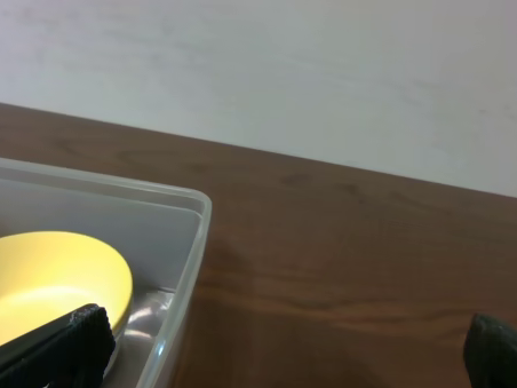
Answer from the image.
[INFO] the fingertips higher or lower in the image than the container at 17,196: lower
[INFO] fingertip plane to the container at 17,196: 7 inches
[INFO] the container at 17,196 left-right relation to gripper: left
